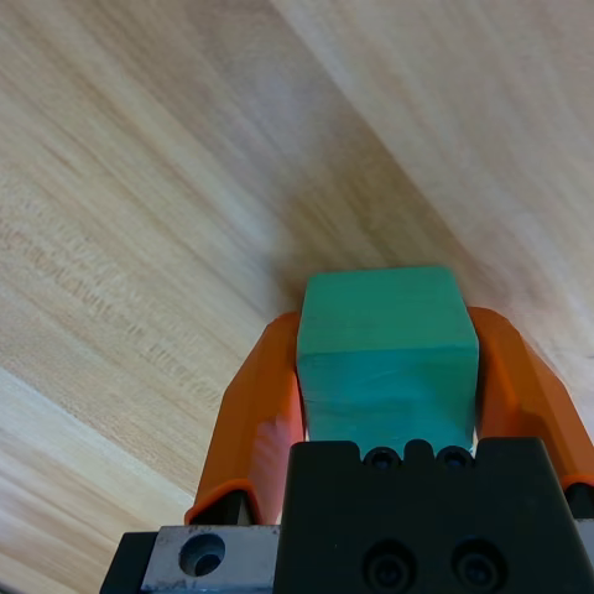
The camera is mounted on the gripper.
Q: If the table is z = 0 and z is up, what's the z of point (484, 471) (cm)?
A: 7.5 cm
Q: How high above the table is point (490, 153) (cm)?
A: 0.0 cm
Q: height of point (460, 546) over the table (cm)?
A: 8.7 cm
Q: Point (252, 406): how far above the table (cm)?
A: 5.1 cm
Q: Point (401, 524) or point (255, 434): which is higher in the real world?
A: point (401, 524)
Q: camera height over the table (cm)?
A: 12.7 cm
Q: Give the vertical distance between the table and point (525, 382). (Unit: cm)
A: 4.7 cm
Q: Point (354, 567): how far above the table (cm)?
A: 9.0 cm
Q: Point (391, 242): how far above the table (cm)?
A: 0.0 cm
